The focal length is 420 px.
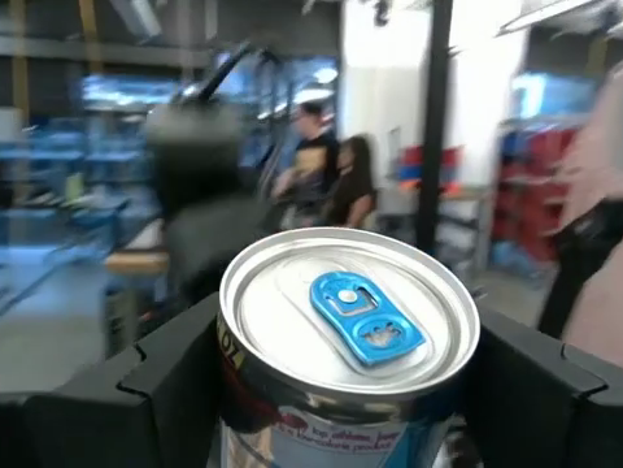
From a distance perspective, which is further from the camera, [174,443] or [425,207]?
[425,207]

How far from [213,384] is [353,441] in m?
0.03

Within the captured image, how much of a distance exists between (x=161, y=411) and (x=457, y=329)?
0.188 feet

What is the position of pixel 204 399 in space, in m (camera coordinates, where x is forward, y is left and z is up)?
(0.081, 0.021, -0.032)

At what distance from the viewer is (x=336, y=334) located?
0.09 m

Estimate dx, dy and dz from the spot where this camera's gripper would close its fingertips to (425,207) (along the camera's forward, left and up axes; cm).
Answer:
(53.0, -16.4, 6.0)

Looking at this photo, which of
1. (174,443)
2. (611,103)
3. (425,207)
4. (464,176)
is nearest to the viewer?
(174,443)

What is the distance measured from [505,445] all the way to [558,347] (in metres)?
0.02

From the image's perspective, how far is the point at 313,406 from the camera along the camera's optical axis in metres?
0.08

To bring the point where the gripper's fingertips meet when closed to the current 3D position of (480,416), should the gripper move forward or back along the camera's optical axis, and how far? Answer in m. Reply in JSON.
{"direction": "back", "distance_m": 0.024}

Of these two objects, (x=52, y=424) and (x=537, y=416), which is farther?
(x=537, y=416)

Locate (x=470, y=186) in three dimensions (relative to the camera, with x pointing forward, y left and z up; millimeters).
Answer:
(3910, -1456, 435)

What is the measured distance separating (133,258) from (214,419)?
6.005 ft

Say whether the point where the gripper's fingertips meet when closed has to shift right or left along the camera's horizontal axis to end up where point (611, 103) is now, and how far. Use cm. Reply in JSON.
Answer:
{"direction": "right", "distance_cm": 115.2}

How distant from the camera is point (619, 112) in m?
1.61

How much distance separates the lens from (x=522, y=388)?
0.07 m

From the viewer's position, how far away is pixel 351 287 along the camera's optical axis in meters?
0.10

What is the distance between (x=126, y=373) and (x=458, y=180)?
4089 mm

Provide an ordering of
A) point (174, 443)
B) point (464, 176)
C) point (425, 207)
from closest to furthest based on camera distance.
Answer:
point (174, 443)
point (425, 207)
point (464, 176)

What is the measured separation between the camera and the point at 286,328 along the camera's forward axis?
0.09 metres

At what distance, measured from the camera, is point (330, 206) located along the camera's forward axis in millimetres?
2569

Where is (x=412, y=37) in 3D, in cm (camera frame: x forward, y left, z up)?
(344.3, -81.4, 160.0)

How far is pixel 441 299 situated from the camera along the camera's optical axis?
92mm

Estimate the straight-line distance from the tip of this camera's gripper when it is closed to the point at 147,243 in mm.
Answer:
1993

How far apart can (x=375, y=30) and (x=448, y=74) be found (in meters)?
3.19

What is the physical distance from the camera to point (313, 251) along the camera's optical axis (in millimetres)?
105

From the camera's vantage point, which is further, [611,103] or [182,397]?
[611,103]
